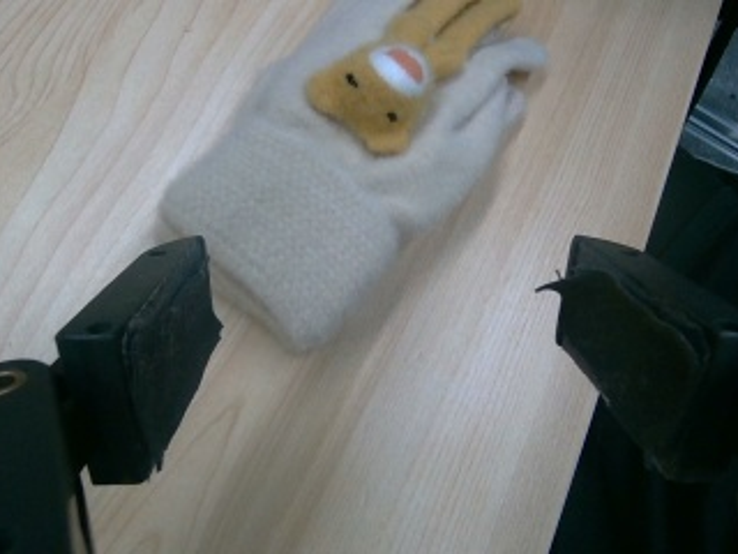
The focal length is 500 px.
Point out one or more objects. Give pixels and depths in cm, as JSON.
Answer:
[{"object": "cuff", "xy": [296, 245], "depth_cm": 16.4}]

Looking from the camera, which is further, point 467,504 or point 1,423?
point 467,504

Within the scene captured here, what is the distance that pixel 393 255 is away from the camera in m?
0.18

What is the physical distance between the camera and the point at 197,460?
172 mm

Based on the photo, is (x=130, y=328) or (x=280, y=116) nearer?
(x=130, y=328)

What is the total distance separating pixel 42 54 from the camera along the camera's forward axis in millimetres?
212

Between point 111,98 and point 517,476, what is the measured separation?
0.745 feet

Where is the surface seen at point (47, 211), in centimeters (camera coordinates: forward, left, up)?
(19.0, 12.5, 2.6)

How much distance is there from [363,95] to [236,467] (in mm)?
136

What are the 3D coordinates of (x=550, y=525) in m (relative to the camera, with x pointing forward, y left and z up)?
(0.188, -0.067, -0.093)

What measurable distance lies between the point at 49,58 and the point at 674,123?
301 millimetres

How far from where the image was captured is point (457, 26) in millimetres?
218

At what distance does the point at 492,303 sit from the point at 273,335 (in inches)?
3.60

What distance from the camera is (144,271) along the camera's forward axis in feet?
0.29

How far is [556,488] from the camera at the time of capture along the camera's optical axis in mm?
193

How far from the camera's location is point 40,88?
0.21 metres

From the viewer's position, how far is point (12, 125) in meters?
0.20

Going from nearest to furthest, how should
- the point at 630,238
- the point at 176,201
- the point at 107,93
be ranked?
the point at 176,201, the point at 107,93, the point at 630,238
